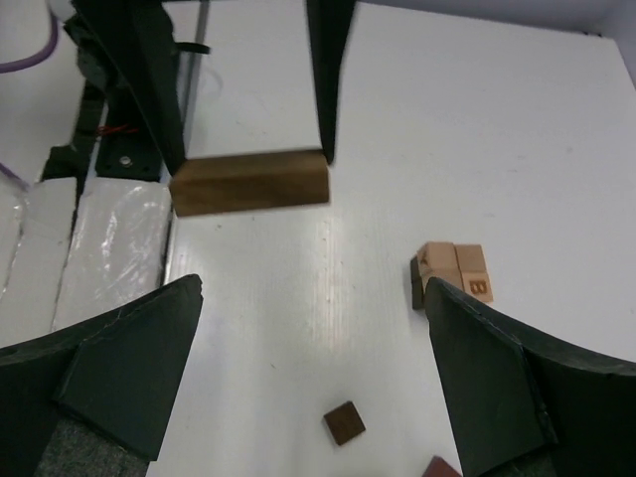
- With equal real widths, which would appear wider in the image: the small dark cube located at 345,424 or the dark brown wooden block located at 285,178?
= the dark brown wooden block
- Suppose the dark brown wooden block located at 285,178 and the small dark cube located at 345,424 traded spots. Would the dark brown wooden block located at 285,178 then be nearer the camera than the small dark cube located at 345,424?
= no
